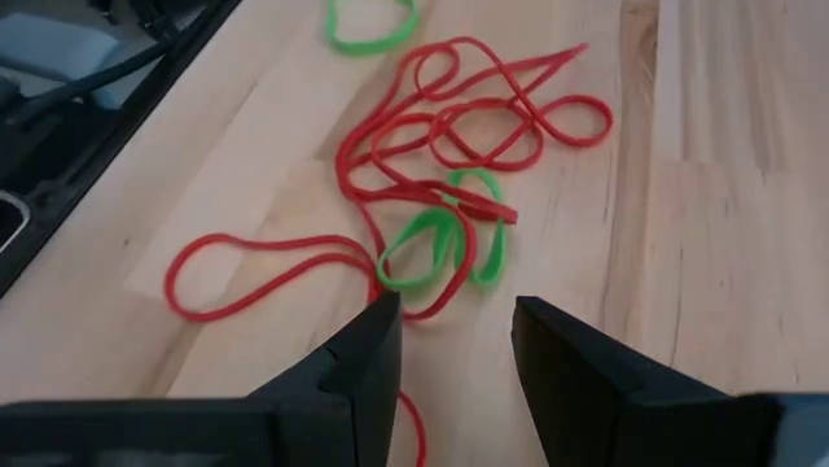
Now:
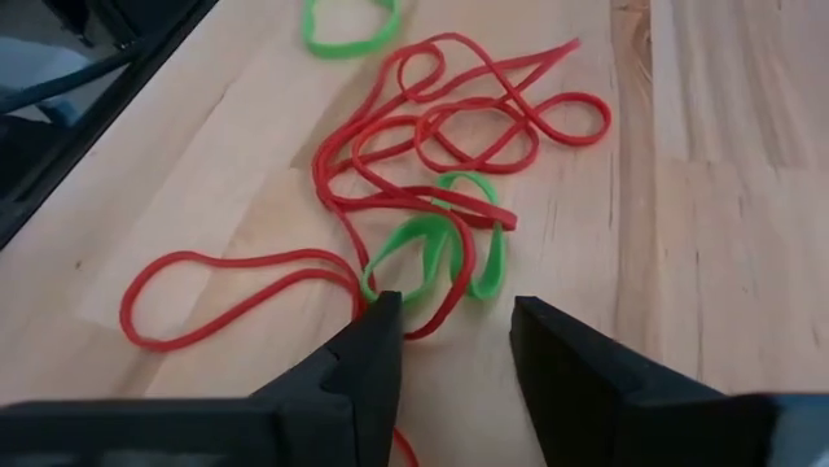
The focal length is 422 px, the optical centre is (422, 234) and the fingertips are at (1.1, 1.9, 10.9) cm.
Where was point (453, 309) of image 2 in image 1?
[455, 295]
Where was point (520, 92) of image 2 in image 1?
[527, 94]
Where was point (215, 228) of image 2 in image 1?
[247, 213]
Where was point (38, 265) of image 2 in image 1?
[90, 242]
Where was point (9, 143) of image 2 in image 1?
[61, 130]
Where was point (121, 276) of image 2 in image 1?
[163, 254]
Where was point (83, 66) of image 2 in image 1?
[122, 59]
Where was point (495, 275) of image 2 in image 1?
[496, 264]
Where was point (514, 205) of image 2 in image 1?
[517, 201]
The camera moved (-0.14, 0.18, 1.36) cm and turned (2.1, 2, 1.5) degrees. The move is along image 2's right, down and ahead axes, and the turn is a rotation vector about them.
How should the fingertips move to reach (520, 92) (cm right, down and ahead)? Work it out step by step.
Same point in image 1: (527, 94)
Lens distortion: small, but the parallax is too slight for a reliable depth
Estimated depth: about 15.8 cm
Right of the camera = (x - centre x) * depth / focal length = (520 - 422) * 15.8 / 422 = 3.7 cm
Down from the camera = (y - centre y) * depth / focal length = (92 - 234) * 15.8 / 422 = -5.3 cm
Offset = (right, down, depth) - fingertips = (3.7, -5.3, 15.8) - (1.1, 1.9, 10.9) = (2.6, -7.2, 4.9) cm
Between the fingers? no
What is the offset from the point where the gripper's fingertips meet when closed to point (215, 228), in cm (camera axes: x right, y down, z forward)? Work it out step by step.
Same point in image 1: (247, 213)
Lens distortion: small, but the parallax is too slight for a reliable depth
Estimated depth: about 14.6 cm
Right of the camera = (x - centre x) * depth / focal length = (215 - 422) * 14.6 / 422 = -7.2 cm
Down from the camera = (y - centre y) * depth / focal length = (228 - 234) * 14.6 / 422 = -0.2 cm
Offset = (right, down, depth) - fingertips = (-7.2, -0.2, 14.6) - (1.1, 1.9, 10.9) = (-8.3, -2.1, 3.7) cm
Between the fingers? no
